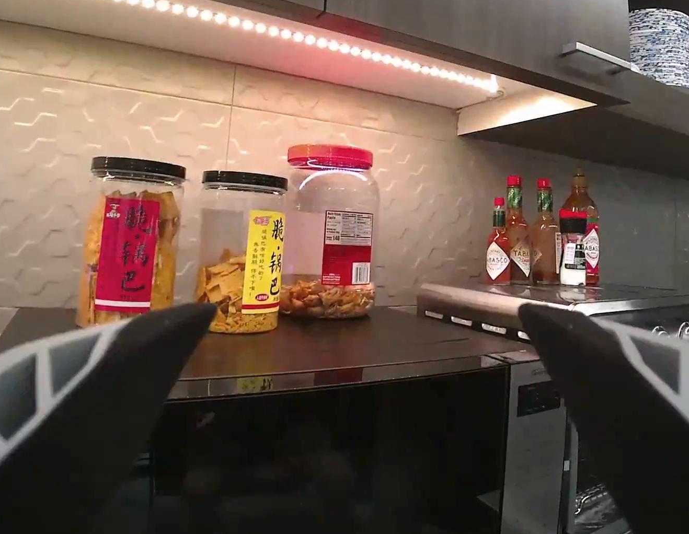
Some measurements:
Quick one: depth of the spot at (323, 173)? 665 mm.
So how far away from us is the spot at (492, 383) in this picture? 462 mm.
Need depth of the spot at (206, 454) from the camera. 345 mm.
